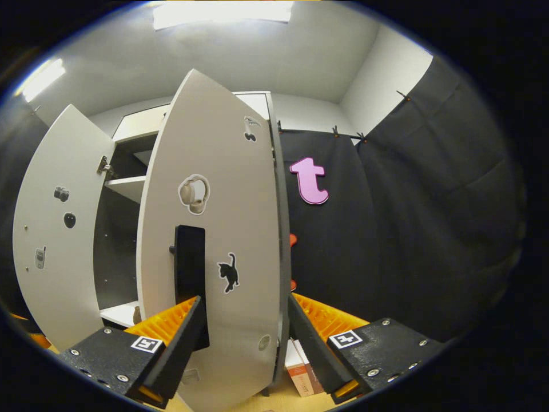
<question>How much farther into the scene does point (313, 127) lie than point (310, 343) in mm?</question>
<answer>Looks like 1537 mm.</answer>
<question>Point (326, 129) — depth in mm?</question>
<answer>About 1635 mm.</answer>
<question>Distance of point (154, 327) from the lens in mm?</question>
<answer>Its depth is about 68 mm.</answer>
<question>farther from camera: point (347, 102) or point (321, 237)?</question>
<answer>Probably point (347, 102).</answer>
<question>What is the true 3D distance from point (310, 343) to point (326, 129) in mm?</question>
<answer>Just about 1901 mm.</answer>
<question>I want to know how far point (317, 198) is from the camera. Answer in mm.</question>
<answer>Estimated at 883 mm.</answer>
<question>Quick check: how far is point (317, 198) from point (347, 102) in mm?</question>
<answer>Roughly 1754 mm in a straight line.</answer>
